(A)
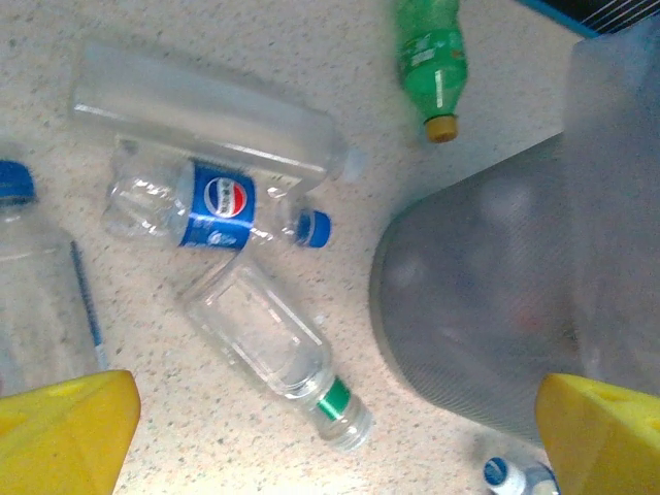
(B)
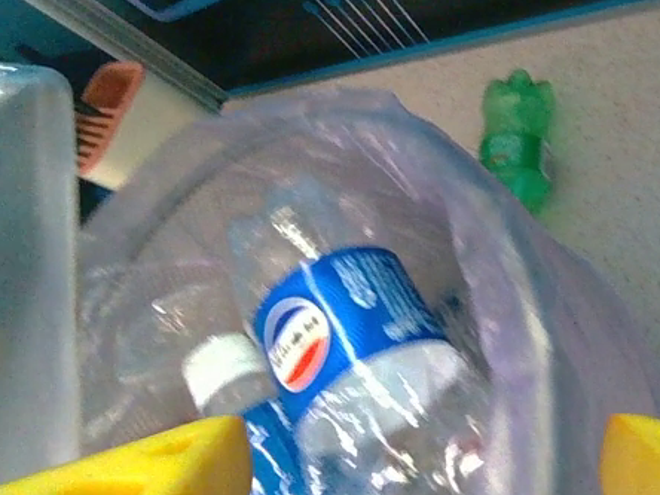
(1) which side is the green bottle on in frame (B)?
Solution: right
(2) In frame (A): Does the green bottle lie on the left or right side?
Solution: right
